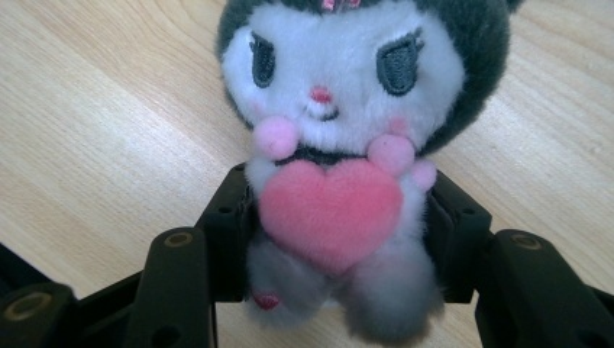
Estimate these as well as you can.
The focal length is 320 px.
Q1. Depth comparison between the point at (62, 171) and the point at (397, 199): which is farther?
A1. the point at (62, 171)

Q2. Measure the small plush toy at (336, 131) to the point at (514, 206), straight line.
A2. about 0.10 meters

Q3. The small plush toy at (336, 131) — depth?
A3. about 0.08 meters

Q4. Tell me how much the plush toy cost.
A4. I can't tell the plush toy's price from the photo.

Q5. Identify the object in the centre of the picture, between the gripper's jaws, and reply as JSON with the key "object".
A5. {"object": "plush toy"}

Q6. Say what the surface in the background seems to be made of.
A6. It seems to be made of light-coloured wood or a wood-effect laminate.

